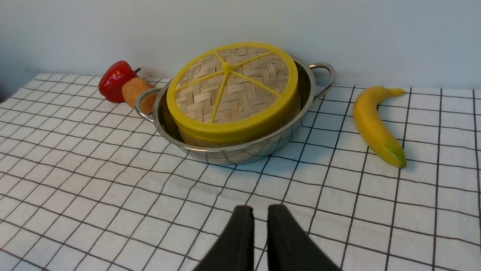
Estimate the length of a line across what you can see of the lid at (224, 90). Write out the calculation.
Actual size ≈ 21.6 cm
Opposite edges: (167, 99), (297, 80)
Apparent size = √((297 - 167)² + (99 - 80)²) = 131 px
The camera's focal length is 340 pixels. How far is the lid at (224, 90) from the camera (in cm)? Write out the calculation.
Distance = focal length · actual size / apparent size = 340 · 21.6 / 131 = 56.1 cm
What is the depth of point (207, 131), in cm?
50.1
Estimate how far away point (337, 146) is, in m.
0.541
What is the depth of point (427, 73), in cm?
59.1
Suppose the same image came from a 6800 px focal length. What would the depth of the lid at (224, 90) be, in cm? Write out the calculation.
Distance = focal length · actual size / apparent size = 6800 · 21.6 / 131 = 1121.2 cm
